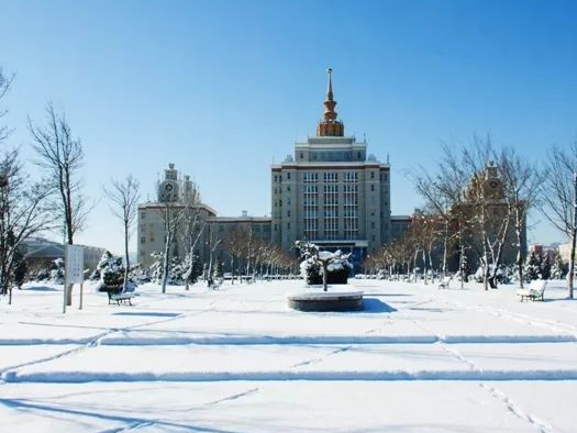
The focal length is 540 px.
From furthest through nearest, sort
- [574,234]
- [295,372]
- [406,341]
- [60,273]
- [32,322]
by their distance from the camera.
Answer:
[60,273] > [574,234] > [32,322] > [406,341] > [295,372]

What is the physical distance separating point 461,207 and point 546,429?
27853 mm

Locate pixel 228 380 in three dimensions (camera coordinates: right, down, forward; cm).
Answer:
(-78, 216, 710)

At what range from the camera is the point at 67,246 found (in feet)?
57.5

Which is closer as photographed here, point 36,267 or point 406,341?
point 406,341

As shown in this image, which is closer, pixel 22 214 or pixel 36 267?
pixel 22 214

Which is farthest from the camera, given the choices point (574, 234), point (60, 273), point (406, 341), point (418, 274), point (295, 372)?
point (418, 274)

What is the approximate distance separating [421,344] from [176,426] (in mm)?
5667

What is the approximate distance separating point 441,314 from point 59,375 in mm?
10198

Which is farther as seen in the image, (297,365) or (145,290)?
(145,290)

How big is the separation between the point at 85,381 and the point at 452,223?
3480cm

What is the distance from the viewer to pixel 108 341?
10050mm

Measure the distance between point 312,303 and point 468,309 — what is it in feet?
16.1

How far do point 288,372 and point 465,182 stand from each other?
25.0 m

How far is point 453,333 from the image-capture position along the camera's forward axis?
33.5 feet

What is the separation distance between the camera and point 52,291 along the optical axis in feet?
111

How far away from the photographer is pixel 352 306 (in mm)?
16244

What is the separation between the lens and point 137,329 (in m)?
11.6

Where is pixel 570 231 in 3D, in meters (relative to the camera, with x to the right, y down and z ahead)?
(12.68, 0.67, 23.17)

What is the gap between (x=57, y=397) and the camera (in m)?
6.39

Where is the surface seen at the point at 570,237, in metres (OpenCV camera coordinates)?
(12.43, 0.94, 22.72)

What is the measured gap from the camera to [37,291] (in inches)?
1322

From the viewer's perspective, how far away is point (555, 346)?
898 centimetres
